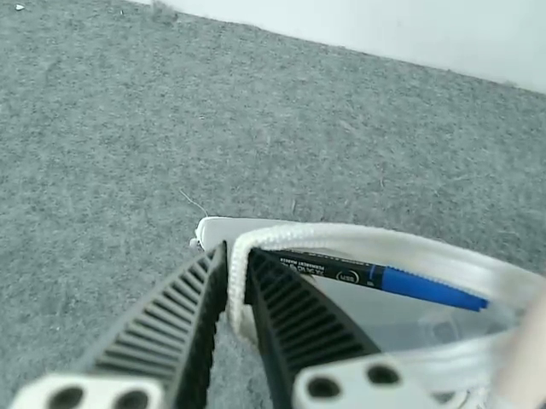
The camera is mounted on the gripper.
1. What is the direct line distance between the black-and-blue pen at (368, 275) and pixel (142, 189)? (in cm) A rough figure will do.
approximately 22 centimetres
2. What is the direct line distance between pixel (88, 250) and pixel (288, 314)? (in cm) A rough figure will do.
approximately 24 centimetres
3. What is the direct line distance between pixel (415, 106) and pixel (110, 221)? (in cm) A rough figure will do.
approximately 30 centimetres
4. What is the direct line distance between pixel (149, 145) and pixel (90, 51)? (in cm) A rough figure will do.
approximately 13 centimetres
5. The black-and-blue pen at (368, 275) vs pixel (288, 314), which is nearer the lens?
pixel (288, 314)
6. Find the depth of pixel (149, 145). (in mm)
approximately 338 millimetres
